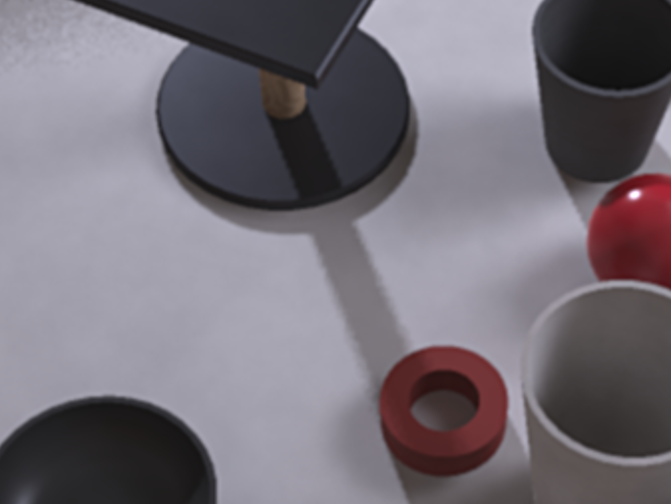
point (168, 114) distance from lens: 91.2 cm
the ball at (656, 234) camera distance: 79.9 cm
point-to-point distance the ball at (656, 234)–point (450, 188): 12.9 cm
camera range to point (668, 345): 73.5 cm
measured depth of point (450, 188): 89.2 cm
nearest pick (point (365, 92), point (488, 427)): point (488, 427)
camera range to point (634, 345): 74.5 cm
